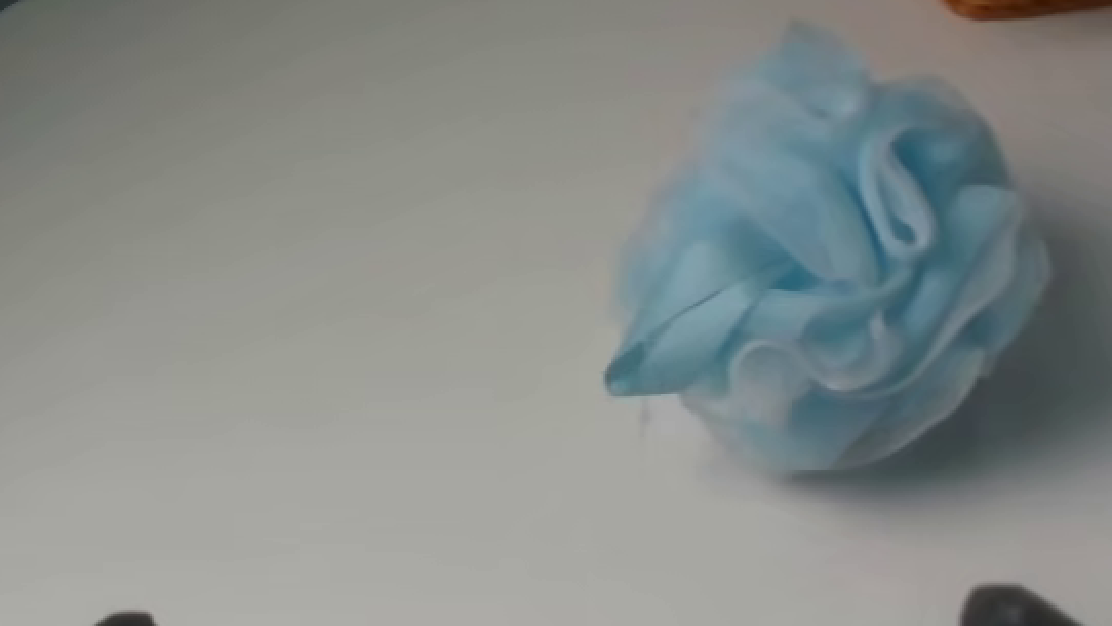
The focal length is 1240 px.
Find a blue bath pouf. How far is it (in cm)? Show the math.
Position in the image: (831, 308)
Edges: (728, 447), (945, 89)
Size in the image = sqrt((945 - 728)^2 + (447 - 89)^2) = 419 px
Real size: about 13.2 cm
Depth = focal length * real size / size in the image = 1240 * 13.2 / 419 = 39.1 cm
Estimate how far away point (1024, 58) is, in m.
0.552
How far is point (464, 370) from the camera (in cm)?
48.5
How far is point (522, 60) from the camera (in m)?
0.600
